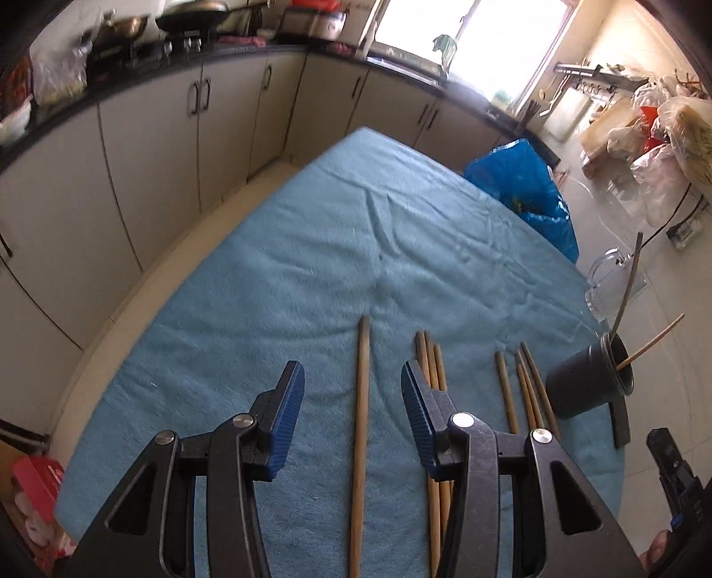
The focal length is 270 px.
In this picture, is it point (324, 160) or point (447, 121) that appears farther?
point (447, 121)

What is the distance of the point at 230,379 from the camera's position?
16.5 cm

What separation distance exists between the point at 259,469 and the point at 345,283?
0.19m

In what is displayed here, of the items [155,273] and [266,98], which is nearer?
[155,273]

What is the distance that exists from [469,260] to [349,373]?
0.755 feet

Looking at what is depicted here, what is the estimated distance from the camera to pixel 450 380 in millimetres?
225

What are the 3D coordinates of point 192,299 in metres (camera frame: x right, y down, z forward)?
(-0.124, 0.002, 0.183)

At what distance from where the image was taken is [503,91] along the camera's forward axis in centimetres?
124.3

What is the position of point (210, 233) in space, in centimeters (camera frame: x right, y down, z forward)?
(-65.3, -29.3, 110.3)

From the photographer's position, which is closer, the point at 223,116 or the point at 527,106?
the point at 223,116

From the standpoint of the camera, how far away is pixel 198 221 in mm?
1084

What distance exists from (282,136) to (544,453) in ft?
5.76

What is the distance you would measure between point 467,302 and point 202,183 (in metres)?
1.13

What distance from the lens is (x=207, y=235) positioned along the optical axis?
1.09m

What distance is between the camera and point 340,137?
1.36 m

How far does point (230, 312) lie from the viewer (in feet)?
0.62

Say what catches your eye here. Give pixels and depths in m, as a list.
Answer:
- single chopstick (362, 426): 0.176 m
- blue bag (526, 186): 0.670 m

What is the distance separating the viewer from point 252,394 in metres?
0.17
